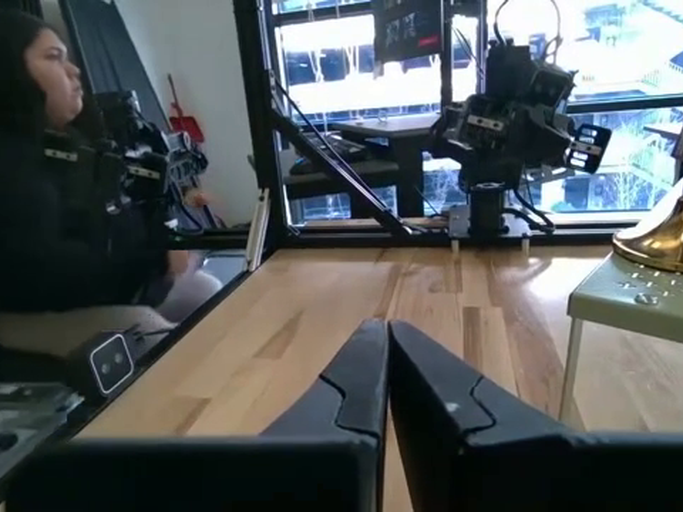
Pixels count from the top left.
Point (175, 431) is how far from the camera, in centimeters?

About 37.9 centimeters.

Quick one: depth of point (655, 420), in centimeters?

Somewhere near 34.1 centimeters.

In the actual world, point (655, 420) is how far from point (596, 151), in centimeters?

approx 34.2 centimeters

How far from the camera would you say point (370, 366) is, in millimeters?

It's about 79 millimeters away.

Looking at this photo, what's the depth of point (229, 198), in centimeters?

Approximately 351.7 centimeters.

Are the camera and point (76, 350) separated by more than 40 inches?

No.

